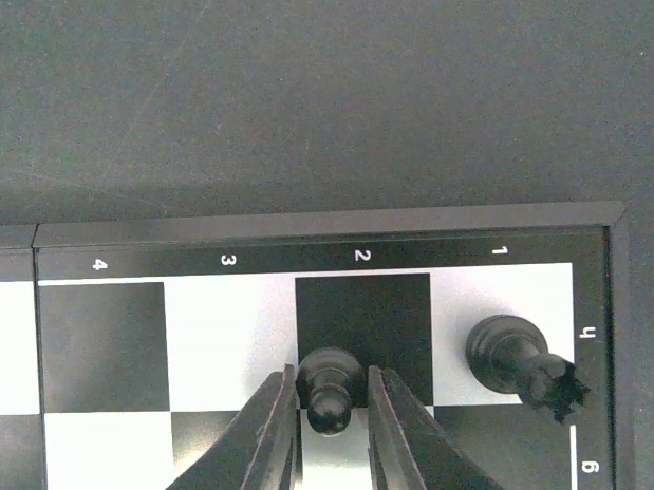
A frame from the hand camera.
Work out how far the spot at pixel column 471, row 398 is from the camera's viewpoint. ~9.6 cm
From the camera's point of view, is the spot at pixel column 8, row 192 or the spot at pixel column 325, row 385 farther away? The spot at pixel column 8, row 192
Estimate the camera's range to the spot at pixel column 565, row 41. ~11.0 cm
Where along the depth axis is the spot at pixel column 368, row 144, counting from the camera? ~11.2 cm
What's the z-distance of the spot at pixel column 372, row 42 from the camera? ~11.1 cm
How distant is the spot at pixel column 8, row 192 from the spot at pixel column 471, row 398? ~13.5 cm
